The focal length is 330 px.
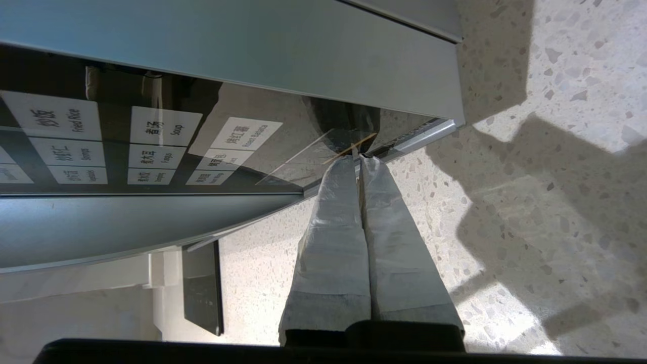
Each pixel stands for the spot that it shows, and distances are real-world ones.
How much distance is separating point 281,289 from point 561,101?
0.253 metres

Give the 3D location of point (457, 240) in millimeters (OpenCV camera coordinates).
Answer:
(61, 26, 149)

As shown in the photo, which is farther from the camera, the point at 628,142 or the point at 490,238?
the point at 490,238

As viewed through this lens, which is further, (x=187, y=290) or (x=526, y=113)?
(x=187, y=290)

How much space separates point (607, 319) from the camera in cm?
10.4

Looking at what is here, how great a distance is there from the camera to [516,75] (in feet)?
0.416

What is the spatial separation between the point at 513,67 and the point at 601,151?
45mm

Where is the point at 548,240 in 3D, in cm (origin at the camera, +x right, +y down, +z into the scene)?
(8.1, 2.1, 11.8)

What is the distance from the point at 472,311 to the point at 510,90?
3.71 inches

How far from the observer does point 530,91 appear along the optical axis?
12.3 centimetres

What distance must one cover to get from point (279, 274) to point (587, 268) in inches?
9.41

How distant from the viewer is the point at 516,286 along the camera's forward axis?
4.99 inches

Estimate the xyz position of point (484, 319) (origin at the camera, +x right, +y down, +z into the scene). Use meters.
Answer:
(0.068, 0.058, 0.138)

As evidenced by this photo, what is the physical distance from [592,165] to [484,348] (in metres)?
0.084

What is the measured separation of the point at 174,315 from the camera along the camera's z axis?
2.795ft

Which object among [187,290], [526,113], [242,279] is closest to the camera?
[526,113]

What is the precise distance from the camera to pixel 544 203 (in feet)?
0.391

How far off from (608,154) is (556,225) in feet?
0.093

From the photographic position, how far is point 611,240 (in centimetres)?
10.3

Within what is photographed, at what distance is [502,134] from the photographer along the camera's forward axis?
13.2cm

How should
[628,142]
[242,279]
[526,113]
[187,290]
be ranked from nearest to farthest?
[628,142] → [526,113] → [242,279] → [187,290]

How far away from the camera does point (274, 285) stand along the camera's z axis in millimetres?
310

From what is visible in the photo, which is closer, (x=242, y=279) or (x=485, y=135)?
(x=485, y=135)
